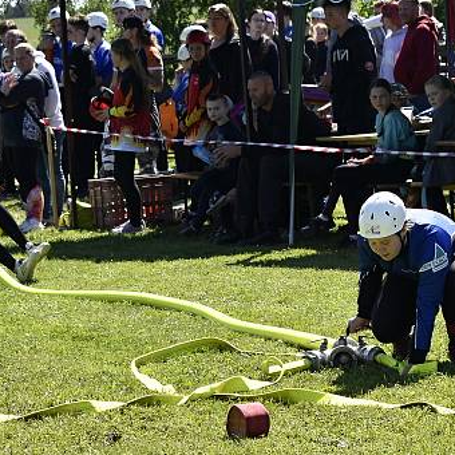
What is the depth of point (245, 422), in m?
7.586
